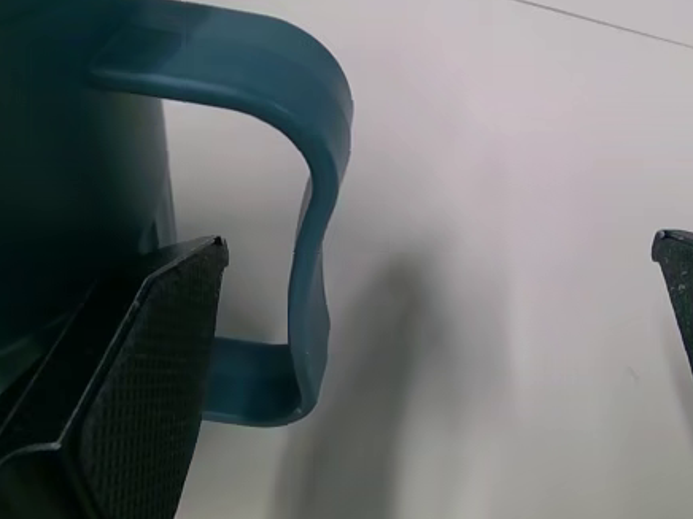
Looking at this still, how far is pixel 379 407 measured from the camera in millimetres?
138

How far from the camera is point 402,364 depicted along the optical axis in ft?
0.479

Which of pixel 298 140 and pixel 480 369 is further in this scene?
pixel 480 369

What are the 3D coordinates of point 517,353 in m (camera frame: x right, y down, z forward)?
(0.041, 0.023, 0.151)

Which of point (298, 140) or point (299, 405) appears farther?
point (299, 405)

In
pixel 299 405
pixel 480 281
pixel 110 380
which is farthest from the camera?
pixel 480 281

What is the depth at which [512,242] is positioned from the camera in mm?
171

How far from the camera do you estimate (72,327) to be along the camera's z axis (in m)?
0.068

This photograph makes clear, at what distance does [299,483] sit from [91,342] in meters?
0.072

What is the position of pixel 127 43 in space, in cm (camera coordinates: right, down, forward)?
(-2.3, -2.3, 6.7)

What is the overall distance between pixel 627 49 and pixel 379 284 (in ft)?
0.531

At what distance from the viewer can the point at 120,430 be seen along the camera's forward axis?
0.065 metres

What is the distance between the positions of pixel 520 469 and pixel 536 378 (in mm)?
23

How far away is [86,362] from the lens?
63 millimetres

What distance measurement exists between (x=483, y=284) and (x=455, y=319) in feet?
0.047

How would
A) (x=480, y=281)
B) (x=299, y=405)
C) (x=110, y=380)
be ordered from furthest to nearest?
(x=480, y=281) > (x=299, y=405) > (x=110, y=380)

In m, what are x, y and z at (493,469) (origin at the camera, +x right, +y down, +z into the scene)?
(0.031, 0.044, 0.132)

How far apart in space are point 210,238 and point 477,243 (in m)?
0.092

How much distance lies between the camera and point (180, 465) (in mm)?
78

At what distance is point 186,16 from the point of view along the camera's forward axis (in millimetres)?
73

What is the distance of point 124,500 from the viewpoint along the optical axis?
66 millimetres

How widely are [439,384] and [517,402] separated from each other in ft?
0.060

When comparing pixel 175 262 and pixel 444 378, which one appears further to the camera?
pixel 444 378
